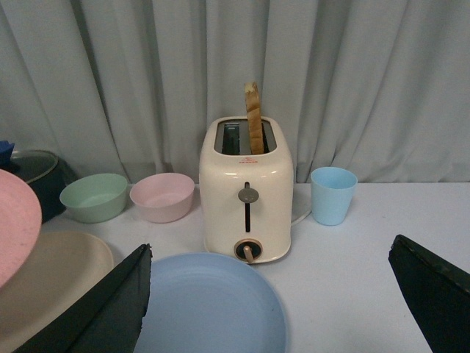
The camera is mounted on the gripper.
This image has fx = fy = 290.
To get the light blue cup more centred, should the arm rotate the camera a bit right?
yes
If the left and right halves of the photo were swapped, would the light blue cup end up in the right half?
no
Which side of the image centre is crowded by the pink plate near (20,207), right or left?
left
